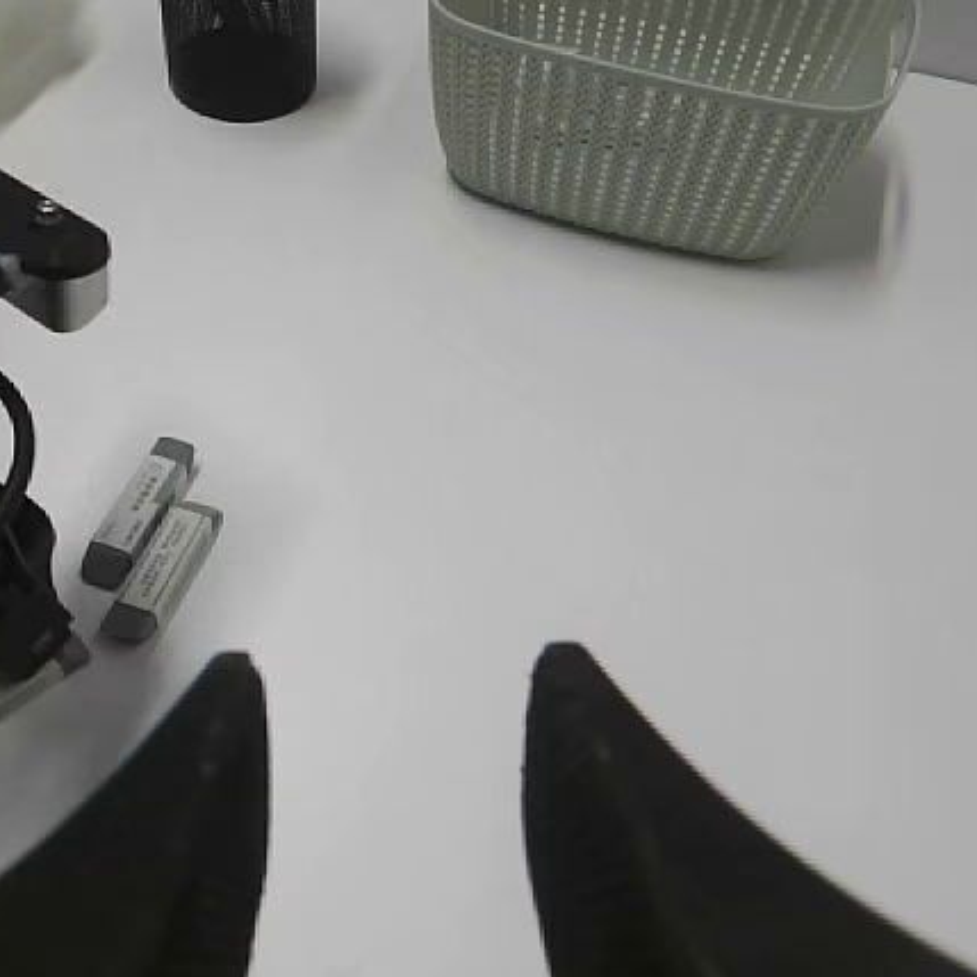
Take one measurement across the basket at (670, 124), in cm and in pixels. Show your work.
Real span ≈ 17.7 cm
Edge pixels: (440, 129), (875, 129)
Span in pixels = 875 − 440 = 435 px
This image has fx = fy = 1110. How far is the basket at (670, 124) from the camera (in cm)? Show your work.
Distance = focal length × real span / span in pixels = 1110 × 17.7 / 435 = 45.2 cm
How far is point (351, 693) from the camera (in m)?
0.356
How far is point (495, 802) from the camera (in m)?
0.336
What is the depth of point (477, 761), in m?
0.343
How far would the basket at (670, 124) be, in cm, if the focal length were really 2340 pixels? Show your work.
Distance = focal length × real span / span in pixels = 2340 × 17.7 / 435 = 95.2 cm
